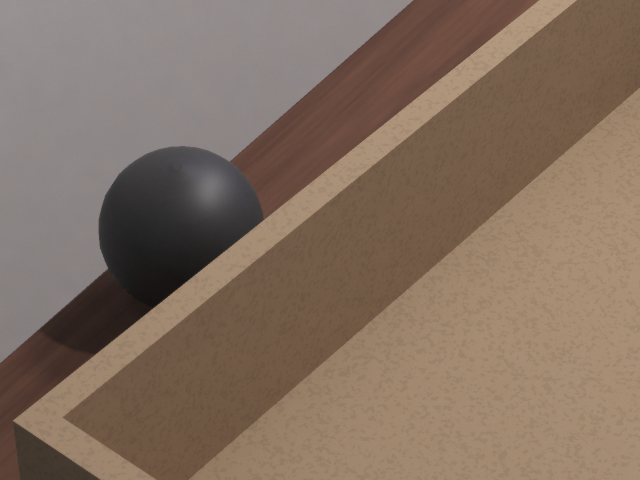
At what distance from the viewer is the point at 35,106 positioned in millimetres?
1307

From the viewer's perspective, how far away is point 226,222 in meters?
0.793

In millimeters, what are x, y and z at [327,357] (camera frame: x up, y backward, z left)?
(-40, -806, -3)

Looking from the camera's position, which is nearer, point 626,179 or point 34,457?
point 34,457

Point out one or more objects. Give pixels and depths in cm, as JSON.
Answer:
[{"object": "ball", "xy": [173, 219], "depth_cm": 78.8}]

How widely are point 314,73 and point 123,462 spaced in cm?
90.3

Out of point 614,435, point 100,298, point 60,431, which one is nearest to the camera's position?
point 60,431

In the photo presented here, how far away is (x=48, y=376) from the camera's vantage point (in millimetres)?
805

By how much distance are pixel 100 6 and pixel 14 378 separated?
545mm

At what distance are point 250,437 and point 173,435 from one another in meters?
0.041

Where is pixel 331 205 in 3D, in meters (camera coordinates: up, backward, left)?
(0.011, -0.760, -0.004)

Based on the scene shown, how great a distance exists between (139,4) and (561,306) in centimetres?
57.9

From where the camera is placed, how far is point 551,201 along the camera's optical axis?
0.864m

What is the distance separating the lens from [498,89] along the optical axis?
81.7 centimetres

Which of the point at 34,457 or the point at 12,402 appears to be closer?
the point at 34,457

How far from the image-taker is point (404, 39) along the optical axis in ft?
3.075

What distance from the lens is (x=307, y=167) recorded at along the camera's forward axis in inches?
34.72

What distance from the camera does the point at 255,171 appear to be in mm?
880
